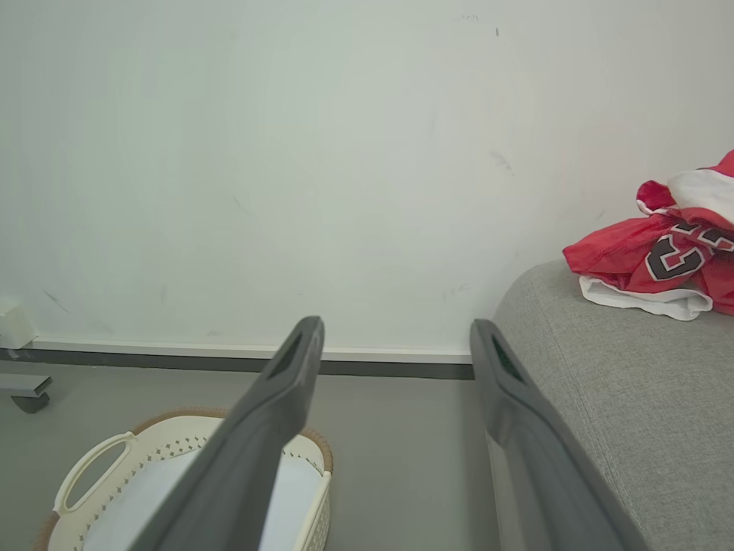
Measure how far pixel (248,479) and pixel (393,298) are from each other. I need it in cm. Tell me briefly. About 63.5 cm, straight-line.
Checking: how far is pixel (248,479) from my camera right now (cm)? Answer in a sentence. I'd estimate 6.4 cm.
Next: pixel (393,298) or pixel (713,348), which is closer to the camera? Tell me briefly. Closer: pixel (713,348)
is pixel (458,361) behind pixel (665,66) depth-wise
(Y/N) Y
